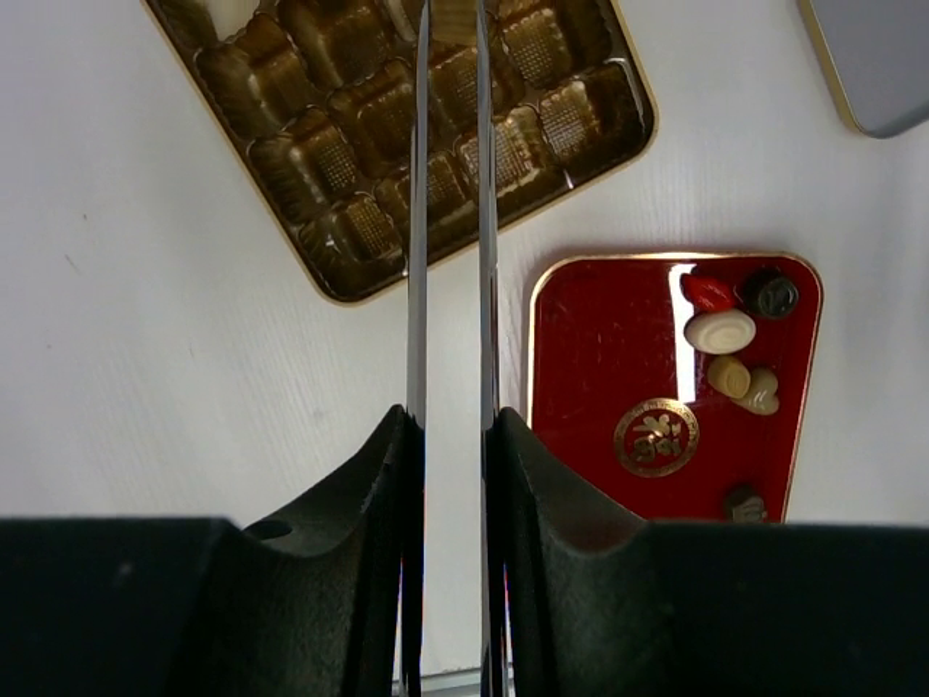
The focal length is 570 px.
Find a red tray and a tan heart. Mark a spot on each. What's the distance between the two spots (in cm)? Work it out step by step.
Red tray: at (614, 363), depth ~ 34.8 cm
Tan heart: at (759, 400), depth ~ 34.5 cm
Offset across the image ~ 9.1 cm
Depth offset = 34.8 - 34.5 = 0.3 cm
Straight-line distance = sqrt(offset across the image**2 + depth offset**2) = sqrt(9.1**2 + 0.3**2) = 9.1 cm
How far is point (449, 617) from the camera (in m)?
0.405
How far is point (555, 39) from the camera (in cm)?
28.8
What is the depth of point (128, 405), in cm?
35.2
